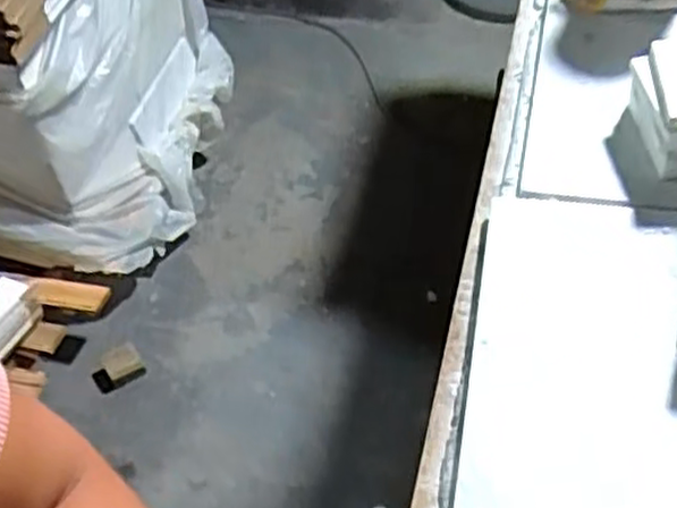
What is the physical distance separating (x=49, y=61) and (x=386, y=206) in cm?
66.9

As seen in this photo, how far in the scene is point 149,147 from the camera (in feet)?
5.524

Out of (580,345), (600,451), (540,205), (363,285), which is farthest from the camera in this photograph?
(363,285)

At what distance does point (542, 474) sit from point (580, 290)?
148 millimetres

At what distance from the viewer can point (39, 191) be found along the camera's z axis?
1.494 metres

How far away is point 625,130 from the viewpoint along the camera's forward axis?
27.35 inches

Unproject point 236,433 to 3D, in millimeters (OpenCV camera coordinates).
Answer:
(-180, 317, 1430)

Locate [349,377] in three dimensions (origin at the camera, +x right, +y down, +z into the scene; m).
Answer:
(0.021, 0.230, 1.521)

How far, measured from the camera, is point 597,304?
23.09 inches

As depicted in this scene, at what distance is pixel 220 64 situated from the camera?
5.810ft

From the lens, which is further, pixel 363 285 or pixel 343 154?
pixel 343 154

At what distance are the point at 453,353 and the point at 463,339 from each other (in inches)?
0.59

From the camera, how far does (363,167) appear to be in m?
1.769

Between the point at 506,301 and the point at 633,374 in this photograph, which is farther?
the point at 506,301

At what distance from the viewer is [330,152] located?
183.7 centimetres

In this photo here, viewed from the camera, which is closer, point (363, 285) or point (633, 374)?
point (633, 374)

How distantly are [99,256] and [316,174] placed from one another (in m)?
0.524

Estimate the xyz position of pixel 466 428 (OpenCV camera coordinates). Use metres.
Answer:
(0.086, 0.117, 0.545)

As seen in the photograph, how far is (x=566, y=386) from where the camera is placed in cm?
54.9

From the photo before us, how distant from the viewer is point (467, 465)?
520 millimetres

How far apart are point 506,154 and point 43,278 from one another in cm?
105.1

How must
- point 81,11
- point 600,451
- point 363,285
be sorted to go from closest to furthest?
point 600,451 → point 81,11 → point 363,285

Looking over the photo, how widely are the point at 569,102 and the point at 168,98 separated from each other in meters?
1.134
